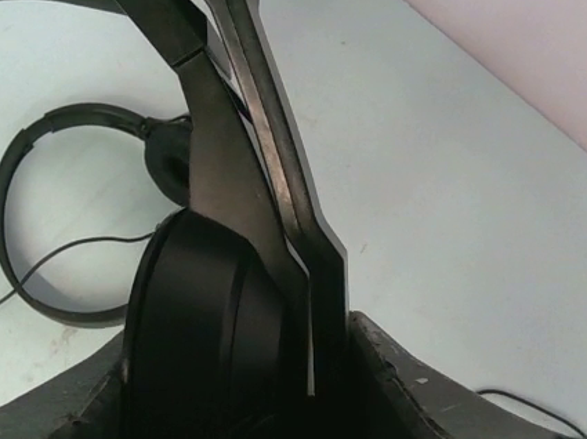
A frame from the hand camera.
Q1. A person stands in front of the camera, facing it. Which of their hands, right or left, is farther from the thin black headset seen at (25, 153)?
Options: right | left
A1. left

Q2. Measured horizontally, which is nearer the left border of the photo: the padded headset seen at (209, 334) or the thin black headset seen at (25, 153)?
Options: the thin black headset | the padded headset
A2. the thin black headset

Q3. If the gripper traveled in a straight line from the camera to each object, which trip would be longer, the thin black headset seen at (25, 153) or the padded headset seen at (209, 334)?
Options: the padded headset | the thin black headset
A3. the thin black headset

